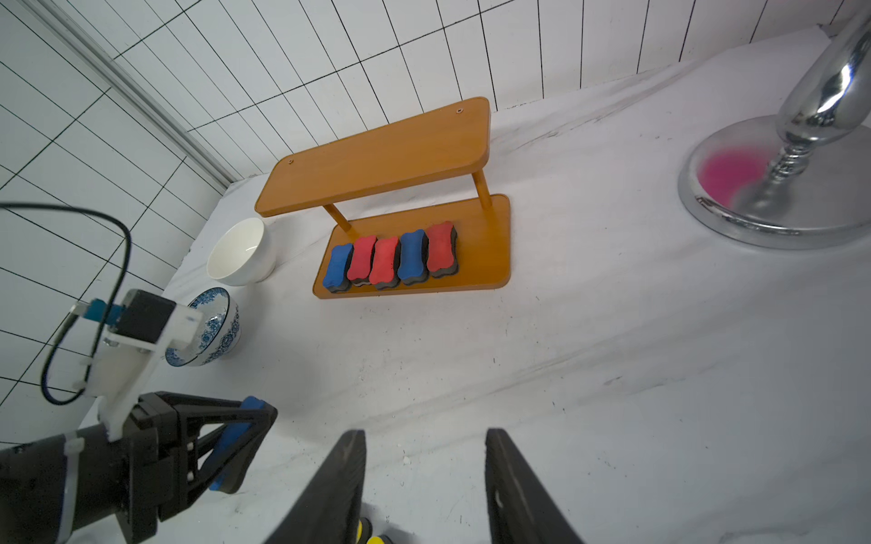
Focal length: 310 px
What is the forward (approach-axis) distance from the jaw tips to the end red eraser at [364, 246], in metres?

0.352 m.

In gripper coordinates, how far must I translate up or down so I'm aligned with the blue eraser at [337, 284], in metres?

The up/down move of the end effector in its own frame that lines it up with the blue eraser at [337, 284] is 0.118 m down.

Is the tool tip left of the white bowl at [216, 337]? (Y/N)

N

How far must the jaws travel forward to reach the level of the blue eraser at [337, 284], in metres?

I'd say 0.314 m.

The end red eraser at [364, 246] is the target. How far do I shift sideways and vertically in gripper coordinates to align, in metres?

It's 0.090 m to the left and 0.079 m down in the gripper's frame.

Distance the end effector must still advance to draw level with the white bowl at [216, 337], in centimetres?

28.2 cm forward.

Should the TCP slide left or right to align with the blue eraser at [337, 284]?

Left, that's it.

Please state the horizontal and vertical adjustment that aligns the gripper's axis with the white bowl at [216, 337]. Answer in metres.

In the gripper frame, pointing the fingers straight at the white bowl at [216, 337] calls for a shift of 0.296 m to the left and 0.180 m down.

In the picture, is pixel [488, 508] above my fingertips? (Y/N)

N.

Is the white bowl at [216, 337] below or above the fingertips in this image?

The white bowl at [216, 337] appears above the fingertips in the image.

